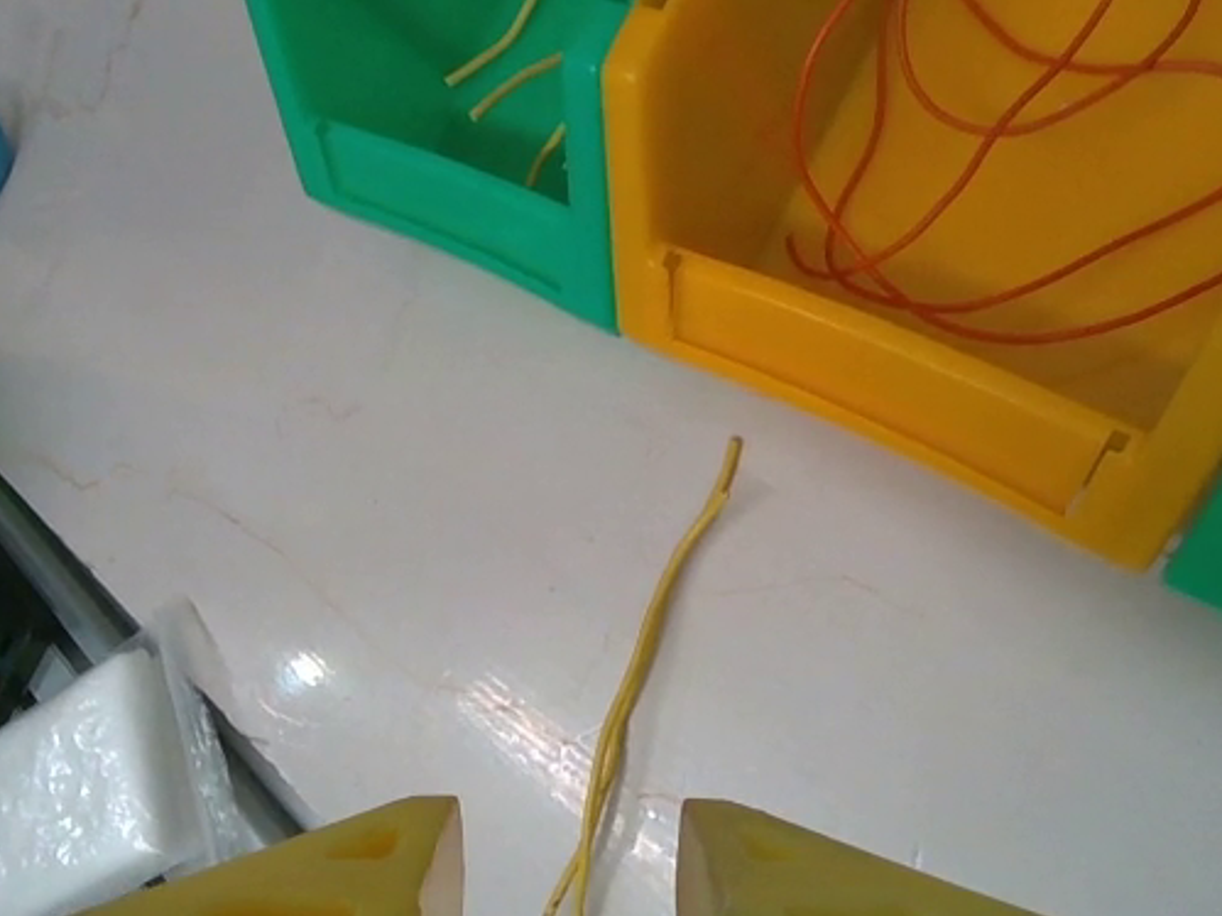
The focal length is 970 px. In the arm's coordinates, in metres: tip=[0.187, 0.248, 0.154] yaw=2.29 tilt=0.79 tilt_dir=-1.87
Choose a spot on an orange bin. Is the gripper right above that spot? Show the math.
Orange bin: pixel (1103, 437)
Where the gripper would land: (861, 749)
Gap right in the picture ≈ 0.052 m
Gap up in the picture ≈ 0.057 m
Picture right, in the arm's axes = (cos(yaw), sin(yaw)) = (cos(2.29), sin(2.29)) = (-0.659, 0.752)
Picture up, in the arm's axes = (-sin(yaw), cos(yaw)) = (-0.752, -0.659)
Move = gap right · picture right + gap up · picture up = 0.052 · (-0.659, 0.752) + 0.057 · (-0.752, -0.659) = (-0.077, 0.002) m
Target = tip + move = (0.187, 0.248) + (-0.077, 0.002) = (0.110, 0.250) m
Distance to move = √((-0.077)² + 0.002²) = 0.077 m
Lined up (within 0.02 m)? 0.077 ≥ 0.02, so no
